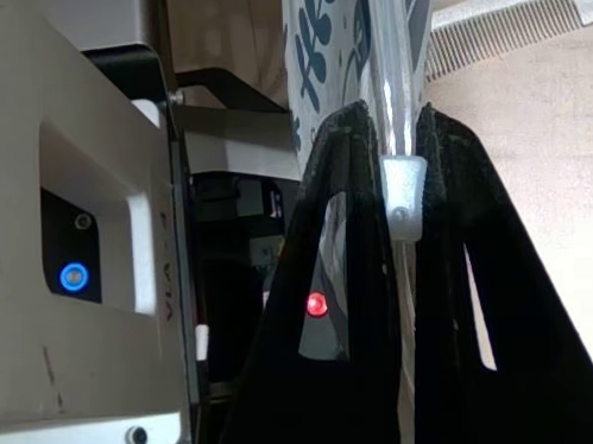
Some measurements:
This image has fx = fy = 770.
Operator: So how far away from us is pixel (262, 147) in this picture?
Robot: Approximately 88.1 centimetres.
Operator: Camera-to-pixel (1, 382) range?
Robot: Approximately 21.4 centimetres.
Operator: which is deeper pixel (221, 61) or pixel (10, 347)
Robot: Pixel (221, 61).
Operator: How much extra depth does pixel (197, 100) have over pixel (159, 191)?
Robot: Approximately 50.6 centimetres.
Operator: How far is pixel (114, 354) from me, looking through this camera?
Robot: Approximately 31.7 centimetres.
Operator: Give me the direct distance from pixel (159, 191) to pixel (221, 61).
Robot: Approximately 81.8 centimetres.
